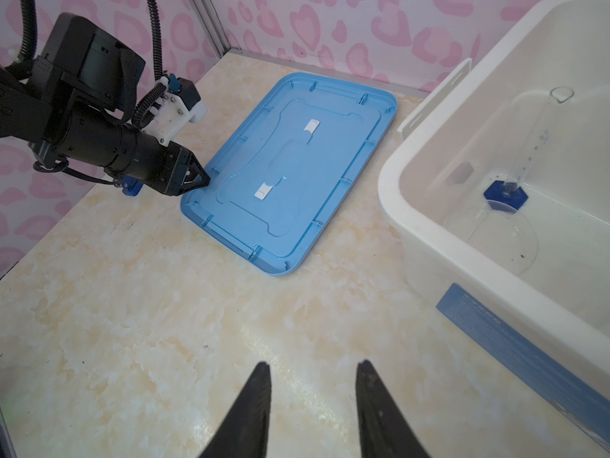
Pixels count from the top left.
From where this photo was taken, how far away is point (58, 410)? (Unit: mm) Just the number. 340
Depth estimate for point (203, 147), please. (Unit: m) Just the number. 0.502
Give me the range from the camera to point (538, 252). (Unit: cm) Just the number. 27.2
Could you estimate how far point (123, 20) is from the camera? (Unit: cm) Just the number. 53.1
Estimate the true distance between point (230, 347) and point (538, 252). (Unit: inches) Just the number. 14.4
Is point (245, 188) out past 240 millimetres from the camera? yes
